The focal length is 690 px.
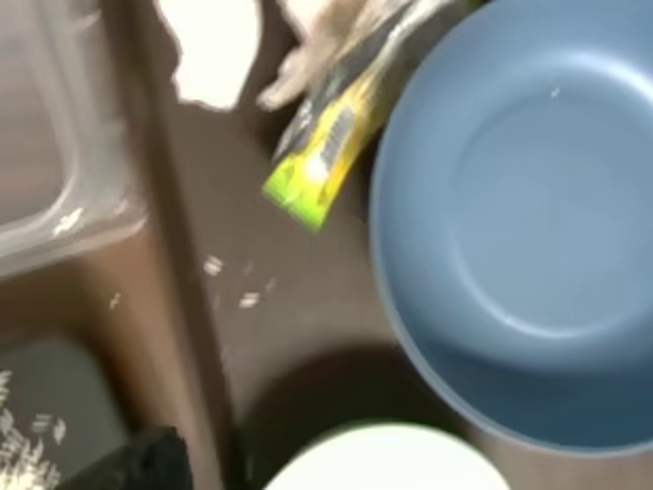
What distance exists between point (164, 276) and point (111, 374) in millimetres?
47

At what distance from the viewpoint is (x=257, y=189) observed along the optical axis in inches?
12.32

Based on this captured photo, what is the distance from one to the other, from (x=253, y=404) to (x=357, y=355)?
0.165ft

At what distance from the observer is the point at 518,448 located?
0.326m

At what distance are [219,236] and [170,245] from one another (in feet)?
0.068

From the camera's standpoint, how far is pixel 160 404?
314mm

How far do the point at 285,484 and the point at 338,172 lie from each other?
13.0 centimetres

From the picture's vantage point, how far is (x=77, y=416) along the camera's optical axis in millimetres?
312

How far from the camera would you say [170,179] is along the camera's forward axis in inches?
12.21

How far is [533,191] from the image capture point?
1.044 feet

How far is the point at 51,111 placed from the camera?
30.4 cm

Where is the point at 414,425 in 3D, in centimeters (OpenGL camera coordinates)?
(4.2, -8.4, -32.2)

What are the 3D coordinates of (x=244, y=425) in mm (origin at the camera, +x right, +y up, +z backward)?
(-35, -80, -317)

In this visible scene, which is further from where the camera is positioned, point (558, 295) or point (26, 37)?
point (558, 295)

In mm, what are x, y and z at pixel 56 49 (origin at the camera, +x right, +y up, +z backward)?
(-111, 81, -302)

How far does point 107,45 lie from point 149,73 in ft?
0.064

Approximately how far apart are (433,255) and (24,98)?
185 millimetres

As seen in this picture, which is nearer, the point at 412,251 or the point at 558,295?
the point at 412,251

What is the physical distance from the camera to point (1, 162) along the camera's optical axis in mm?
304

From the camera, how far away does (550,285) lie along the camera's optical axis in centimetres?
32.3
